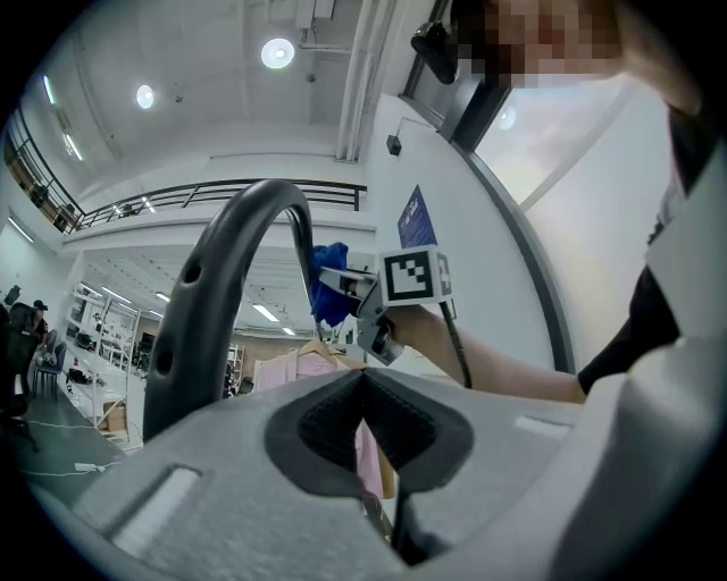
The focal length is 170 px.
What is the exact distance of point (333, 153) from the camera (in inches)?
104.87

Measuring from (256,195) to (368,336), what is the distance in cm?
20.5

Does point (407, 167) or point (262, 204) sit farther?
point (407, 167)

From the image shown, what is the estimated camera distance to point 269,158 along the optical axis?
2.424 metres

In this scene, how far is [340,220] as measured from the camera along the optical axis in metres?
1.588

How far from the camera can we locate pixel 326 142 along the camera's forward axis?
2569 mm

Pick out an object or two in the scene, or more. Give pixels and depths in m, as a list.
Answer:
- pole (215, 294): 0.045 m
- cloth (328, 289): 0.267 m

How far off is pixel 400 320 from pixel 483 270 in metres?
0.363

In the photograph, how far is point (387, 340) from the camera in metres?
0.229

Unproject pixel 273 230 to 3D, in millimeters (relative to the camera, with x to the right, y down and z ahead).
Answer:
(-883, -564, 1519)

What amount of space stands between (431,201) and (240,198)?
76.1 cm

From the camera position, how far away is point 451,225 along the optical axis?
1.768 ft

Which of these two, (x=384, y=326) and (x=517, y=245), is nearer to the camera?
(x=384, y=326)

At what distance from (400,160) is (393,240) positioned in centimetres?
55.7

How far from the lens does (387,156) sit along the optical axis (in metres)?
1.271

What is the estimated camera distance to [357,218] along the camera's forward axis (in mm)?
1641

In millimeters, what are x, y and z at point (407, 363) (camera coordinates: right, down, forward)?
(207, 358, 761)

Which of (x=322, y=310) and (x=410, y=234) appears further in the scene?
(x=410, y=234)
